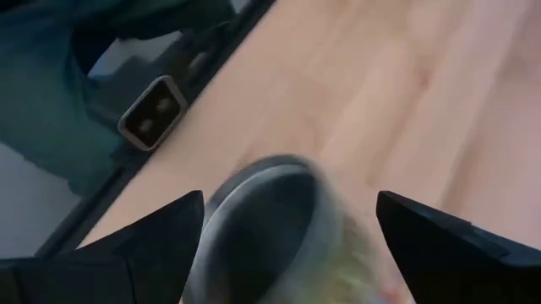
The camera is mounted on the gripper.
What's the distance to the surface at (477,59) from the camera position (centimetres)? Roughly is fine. 23
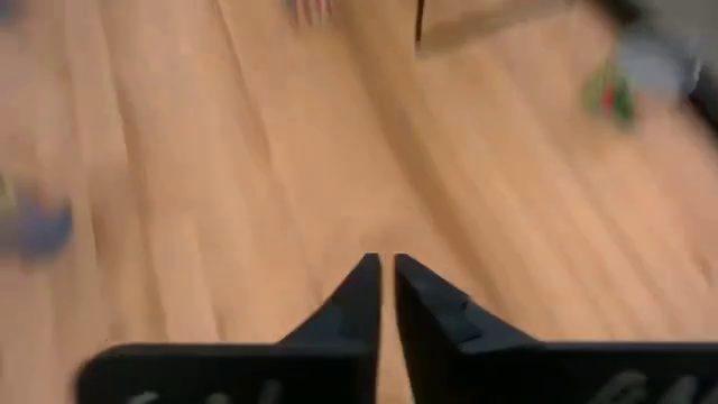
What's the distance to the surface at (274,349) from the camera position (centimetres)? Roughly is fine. 4
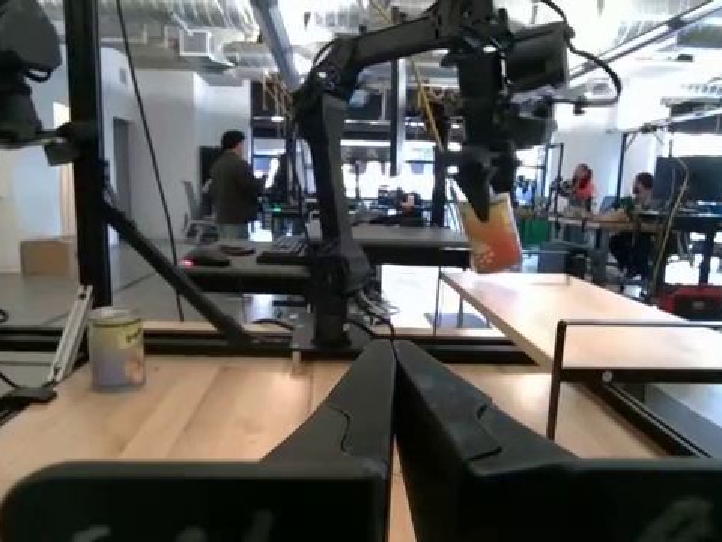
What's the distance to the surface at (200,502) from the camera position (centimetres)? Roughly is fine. 4
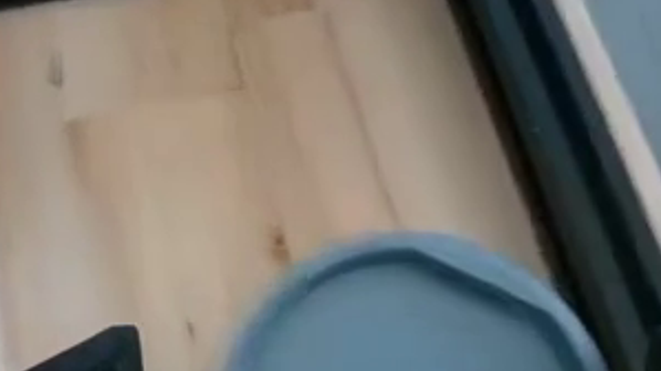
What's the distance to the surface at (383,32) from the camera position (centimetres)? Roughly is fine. 21
